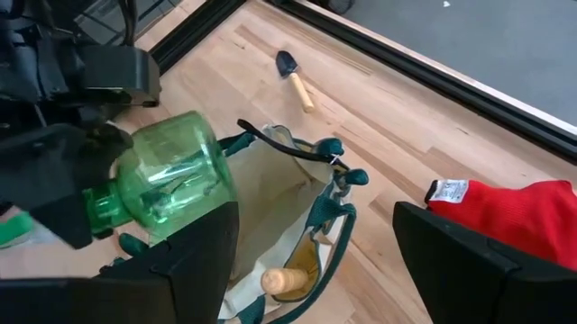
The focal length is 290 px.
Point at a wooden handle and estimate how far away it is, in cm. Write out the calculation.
Pixel: (281, 281)
Opposite edges: (284, 268), (284, 292)
Apparent span = 292 − 268 = 24 px
Real span ≈ 1.6 cm
Distance from the camera = focal length × real span ÷ apparent span = 290 × 1.6 ÷ 24 = 19.3 cm
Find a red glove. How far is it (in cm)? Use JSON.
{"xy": [514, 220], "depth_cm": 25.6}
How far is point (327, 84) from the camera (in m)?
0.471
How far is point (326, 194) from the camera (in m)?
0.238
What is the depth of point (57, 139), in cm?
17.6
